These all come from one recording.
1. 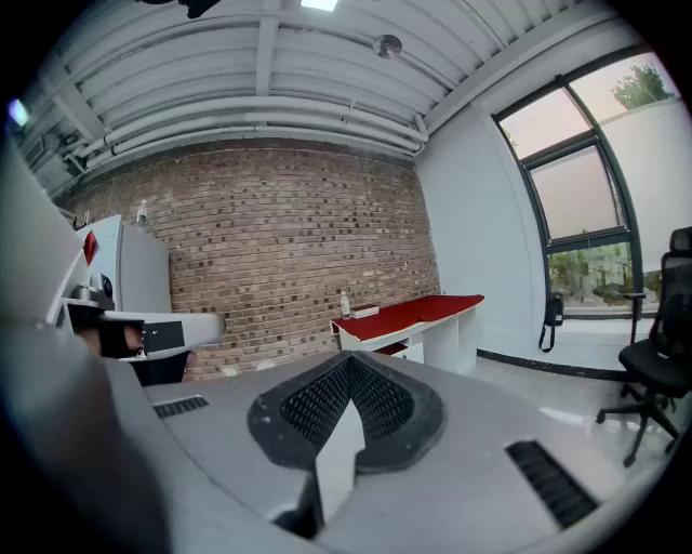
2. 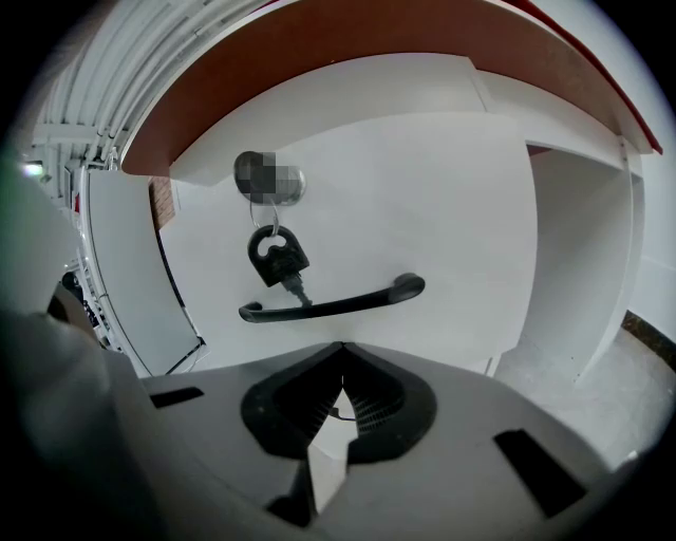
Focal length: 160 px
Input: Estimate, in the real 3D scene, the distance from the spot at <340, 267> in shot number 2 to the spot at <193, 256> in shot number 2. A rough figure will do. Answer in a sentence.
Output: Measured point to point, the spot at <340, 267> in shot number 2 and the spot at <193, 256> in shot number 2 are 16cm apart.
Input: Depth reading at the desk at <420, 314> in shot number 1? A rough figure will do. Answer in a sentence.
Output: Along the camera's viewing axis, the desk at <420, 314> in shot number 1 is 105cm out.
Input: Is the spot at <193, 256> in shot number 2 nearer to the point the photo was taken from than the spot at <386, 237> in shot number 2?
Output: No
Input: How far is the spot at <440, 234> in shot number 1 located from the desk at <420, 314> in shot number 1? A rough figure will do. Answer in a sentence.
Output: The spot at <440, 234> in shot number 1 and the desk at <420, 314> in shot number 1 are 122cm apart.
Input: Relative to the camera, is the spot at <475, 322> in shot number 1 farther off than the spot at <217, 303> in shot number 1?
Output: Yes
